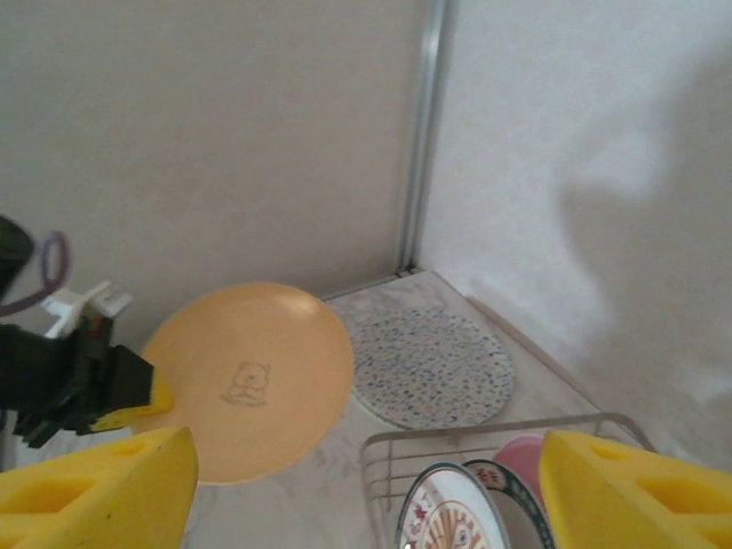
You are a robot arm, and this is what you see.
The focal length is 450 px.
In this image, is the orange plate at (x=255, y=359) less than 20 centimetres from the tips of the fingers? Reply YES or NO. NO
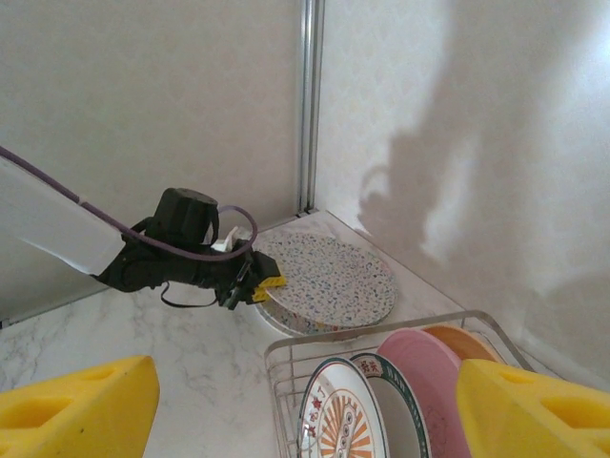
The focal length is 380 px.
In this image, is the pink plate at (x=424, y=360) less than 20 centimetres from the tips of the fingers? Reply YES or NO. NO
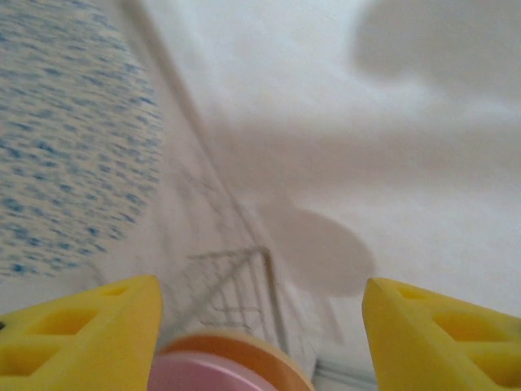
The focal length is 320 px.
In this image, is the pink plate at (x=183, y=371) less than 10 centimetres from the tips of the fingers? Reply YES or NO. NO
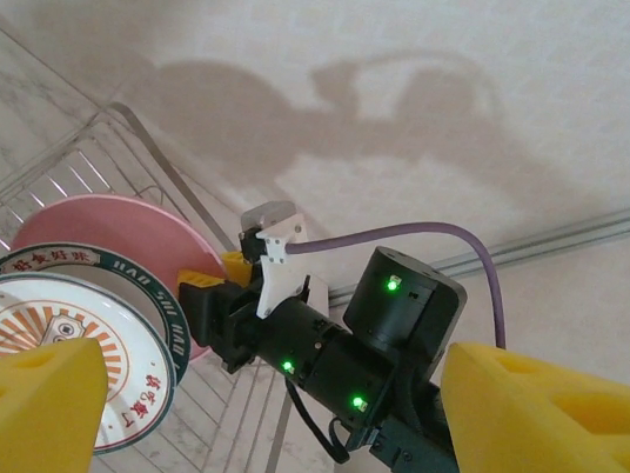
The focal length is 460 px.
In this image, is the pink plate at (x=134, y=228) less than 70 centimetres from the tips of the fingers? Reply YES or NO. YES
